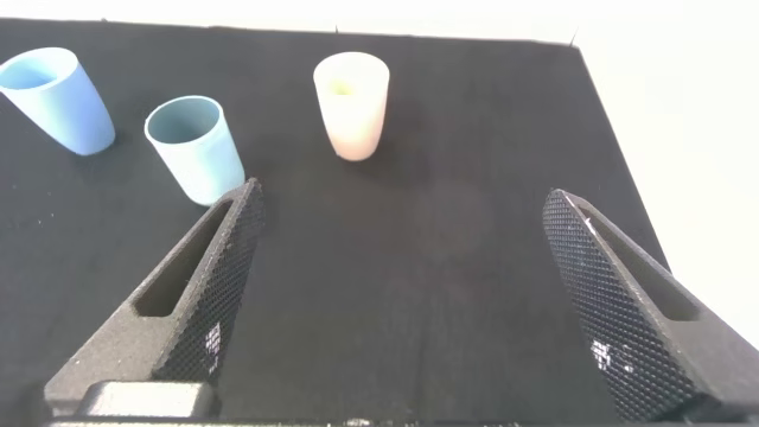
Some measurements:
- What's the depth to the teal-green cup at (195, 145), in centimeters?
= 35.1
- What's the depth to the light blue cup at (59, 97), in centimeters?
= 40.6
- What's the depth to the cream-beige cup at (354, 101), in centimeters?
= 38.8
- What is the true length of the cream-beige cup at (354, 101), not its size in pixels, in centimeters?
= 12.1
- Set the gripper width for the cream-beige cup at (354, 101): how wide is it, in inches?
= 2.8
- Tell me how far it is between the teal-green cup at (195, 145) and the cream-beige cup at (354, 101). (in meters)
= 0.157
